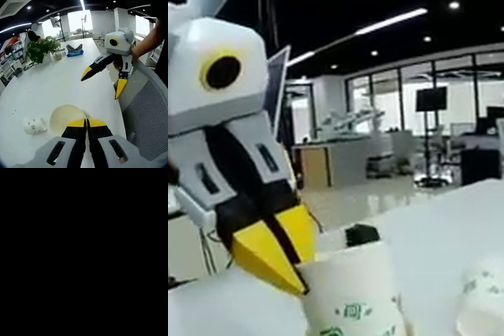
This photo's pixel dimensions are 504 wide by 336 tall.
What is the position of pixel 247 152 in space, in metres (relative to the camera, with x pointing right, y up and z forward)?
(-0.060, 0.012, 0.227)

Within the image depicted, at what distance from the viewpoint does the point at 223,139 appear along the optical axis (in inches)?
9.12

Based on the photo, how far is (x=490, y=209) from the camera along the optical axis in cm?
81.2

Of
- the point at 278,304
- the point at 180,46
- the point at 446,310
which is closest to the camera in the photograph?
the point at 180,46

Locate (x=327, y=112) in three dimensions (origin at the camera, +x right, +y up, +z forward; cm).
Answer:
(-16.6, 96.3, 583.9)

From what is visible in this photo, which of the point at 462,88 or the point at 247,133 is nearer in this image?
the point at 247,133

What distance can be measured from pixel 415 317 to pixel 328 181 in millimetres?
4693

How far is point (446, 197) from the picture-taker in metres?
0.983

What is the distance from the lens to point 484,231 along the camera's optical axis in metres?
0.650

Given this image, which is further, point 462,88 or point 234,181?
point 462,88

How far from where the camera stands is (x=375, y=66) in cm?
574.9

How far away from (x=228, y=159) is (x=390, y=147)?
513.8cm

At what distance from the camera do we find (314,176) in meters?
5.286

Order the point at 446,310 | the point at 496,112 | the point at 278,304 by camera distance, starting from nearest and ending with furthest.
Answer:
the point at 446,310, the point at 278,304, the point at 496,112

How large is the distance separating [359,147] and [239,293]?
4704 mm

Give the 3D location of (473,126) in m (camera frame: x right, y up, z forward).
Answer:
(2.102, 0.692, 4.963)

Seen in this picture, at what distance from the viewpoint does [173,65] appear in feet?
0.603

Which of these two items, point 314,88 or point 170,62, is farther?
point 314,88

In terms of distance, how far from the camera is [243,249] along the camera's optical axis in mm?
183

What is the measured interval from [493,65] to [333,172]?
310.9 cm

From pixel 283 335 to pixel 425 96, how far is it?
4.327 m

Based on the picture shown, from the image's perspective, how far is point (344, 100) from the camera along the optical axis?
5860 mm

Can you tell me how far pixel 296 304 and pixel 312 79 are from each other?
18.874ft
